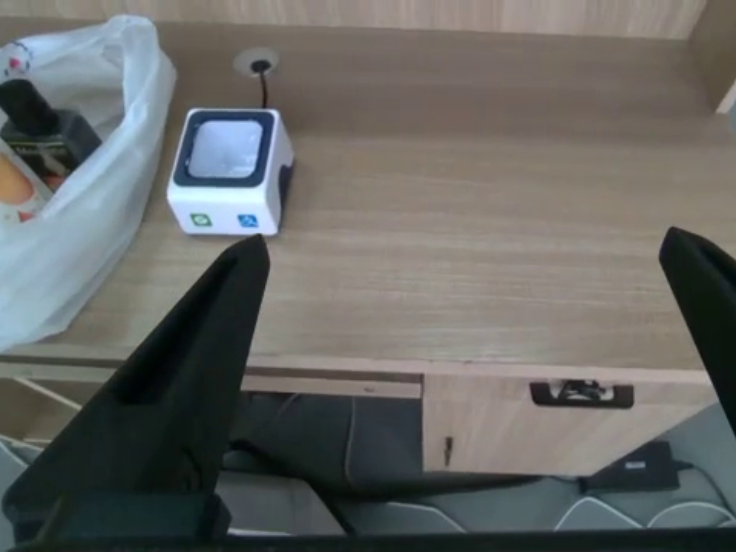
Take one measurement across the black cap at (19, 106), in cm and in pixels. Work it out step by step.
Real size ~ 3.4 cm
Endpoints: (9, 118), (36, 88)
Size in pixels = sqrt((36 - 9)**2 + (118 - 88)**2) = 40 px
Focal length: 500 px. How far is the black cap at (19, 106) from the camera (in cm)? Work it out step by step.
Depth = focal length * real size / size in pixels = 500 * 3.4 / 40 = 42.5 cm
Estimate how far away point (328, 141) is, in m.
0.57
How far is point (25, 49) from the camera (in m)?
0.51
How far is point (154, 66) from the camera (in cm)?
51.2
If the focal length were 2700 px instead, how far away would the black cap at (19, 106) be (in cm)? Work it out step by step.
Depth = focal length * real size / size in pixels = 2700 * 3.4 / 40 = 229.5 cm
